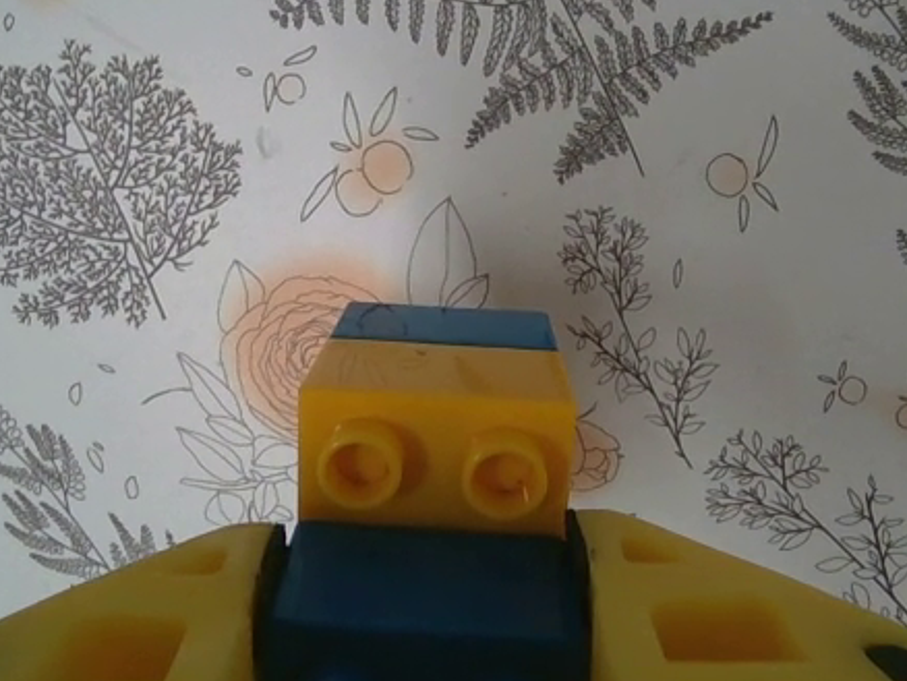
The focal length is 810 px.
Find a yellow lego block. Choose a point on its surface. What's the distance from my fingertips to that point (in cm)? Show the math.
Where the fingertips would meet: pixel (418, 559), depth ≈ 9.3 cm
Yellow lego block: pixel (440, 450), depth ≈ 8.8 cm
Forward = object depth − fingertip depth = 8.8 − 9.3 = -0.5 cm
Right of the fingertips ≈ 0.2 cm
Down from the fingertips ≈ -1.4 cm
Distance = √(forward² + right² + down²) = √((-0.5)² + 0.2² + (-1.4)²) = 1.5 cm
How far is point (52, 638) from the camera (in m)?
0.07
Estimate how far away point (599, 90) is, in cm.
15.6
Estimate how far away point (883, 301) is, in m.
0.16
